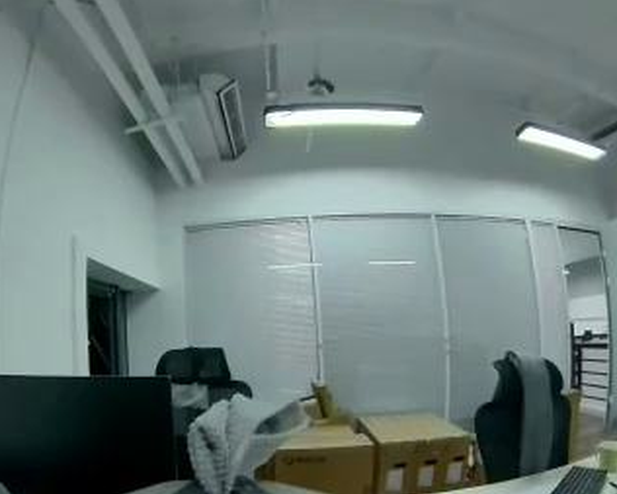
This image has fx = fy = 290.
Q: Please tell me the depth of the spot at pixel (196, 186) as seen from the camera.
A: Approximately 287 centimeters.
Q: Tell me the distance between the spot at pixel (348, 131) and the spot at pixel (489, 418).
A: Approximately 288 centimeters.
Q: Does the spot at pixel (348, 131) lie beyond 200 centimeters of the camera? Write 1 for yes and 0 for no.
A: 1
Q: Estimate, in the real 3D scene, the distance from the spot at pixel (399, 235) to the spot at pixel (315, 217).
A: Approximately 79 centimeters.
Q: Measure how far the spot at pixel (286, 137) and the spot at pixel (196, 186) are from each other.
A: Approximately 103 centimeters.
